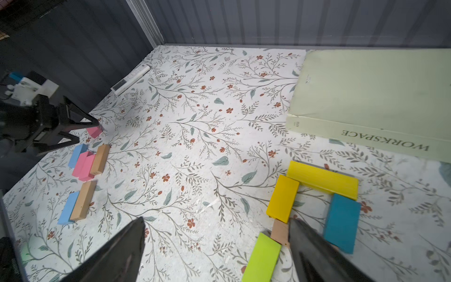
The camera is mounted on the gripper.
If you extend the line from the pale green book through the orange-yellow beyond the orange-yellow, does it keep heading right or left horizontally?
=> left
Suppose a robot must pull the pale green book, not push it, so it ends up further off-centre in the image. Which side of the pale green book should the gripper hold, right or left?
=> right
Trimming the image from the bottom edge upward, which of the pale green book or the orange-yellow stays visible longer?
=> the pale green book
